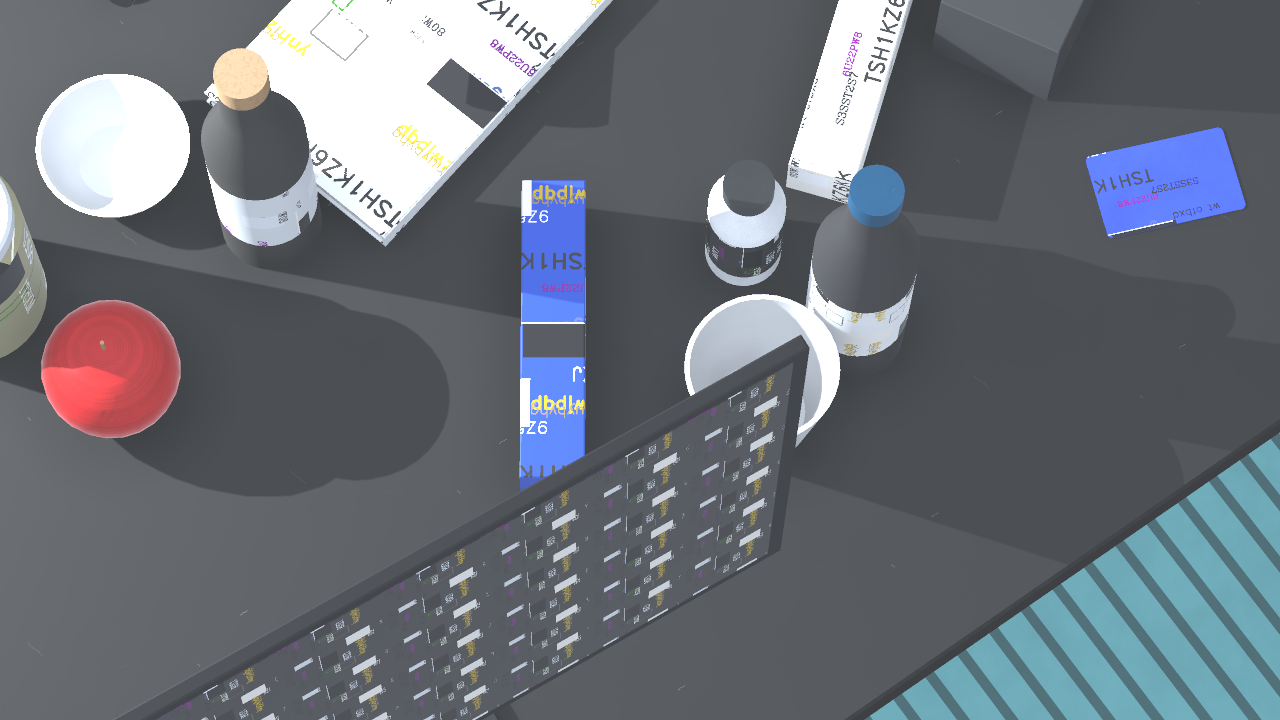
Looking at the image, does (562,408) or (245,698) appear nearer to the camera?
(245,698)

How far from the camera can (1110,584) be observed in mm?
3358

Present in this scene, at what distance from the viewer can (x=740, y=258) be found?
2459 millimetres

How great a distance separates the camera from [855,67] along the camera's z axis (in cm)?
250.8

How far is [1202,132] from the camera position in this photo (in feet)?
8.32

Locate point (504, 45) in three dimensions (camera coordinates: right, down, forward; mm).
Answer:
(-82, -190, 2536)

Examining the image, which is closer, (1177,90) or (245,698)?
(245,698)

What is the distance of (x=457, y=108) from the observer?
252.3 cm

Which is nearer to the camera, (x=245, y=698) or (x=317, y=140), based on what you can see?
(x=245, y=698)

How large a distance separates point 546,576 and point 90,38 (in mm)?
608

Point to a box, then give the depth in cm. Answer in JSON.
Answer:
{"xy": [552, 327], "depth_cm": 244.5}

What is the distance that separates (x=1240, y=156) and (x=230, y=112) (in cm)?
62.8

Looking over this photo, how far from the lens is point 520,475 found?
2.42m

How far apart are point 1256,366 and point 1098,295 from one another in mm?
102

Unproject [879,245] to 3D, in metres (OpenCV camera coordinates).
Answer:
(0.132, -0.063, 2.314)

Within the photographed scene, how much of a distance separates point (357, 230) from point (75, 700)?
0.33 m

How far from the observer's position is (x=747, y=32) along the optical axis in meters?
2.56

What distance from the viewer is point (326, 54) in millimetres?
2533
